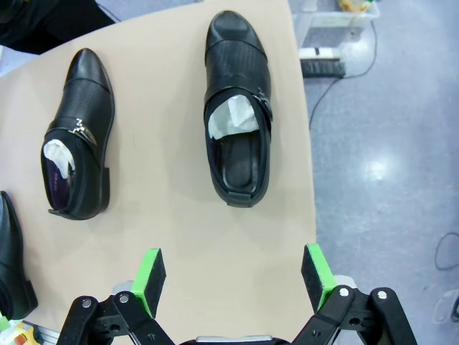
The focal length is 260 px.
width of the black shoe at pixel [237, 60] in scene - 2.9 in.
